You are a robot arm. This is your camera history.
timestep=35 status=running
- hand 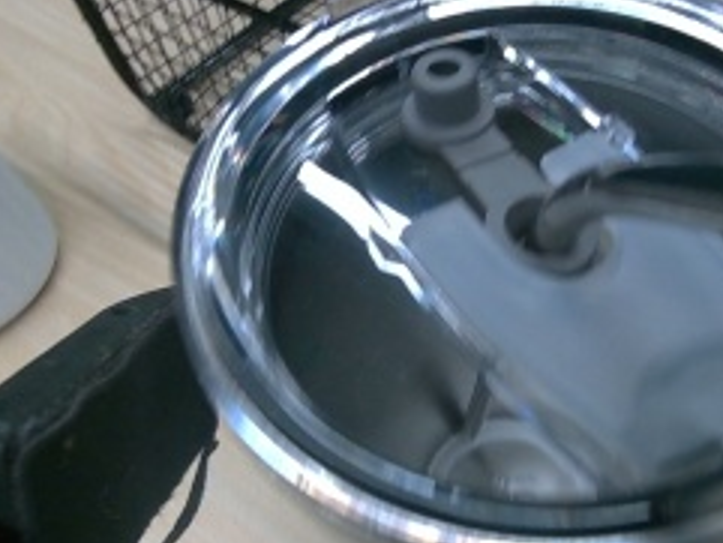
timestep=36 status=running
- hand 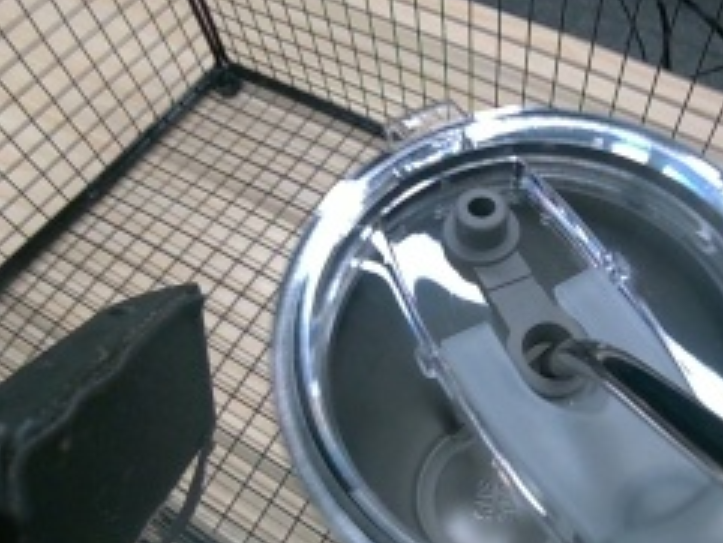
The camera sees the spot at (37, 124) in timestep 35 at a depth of 36.3 cm.
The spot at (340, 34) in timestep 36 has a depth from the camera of 39.9 cm.
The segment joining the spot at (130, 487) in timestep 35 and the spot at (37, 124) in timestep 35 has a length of 33.7 cm.
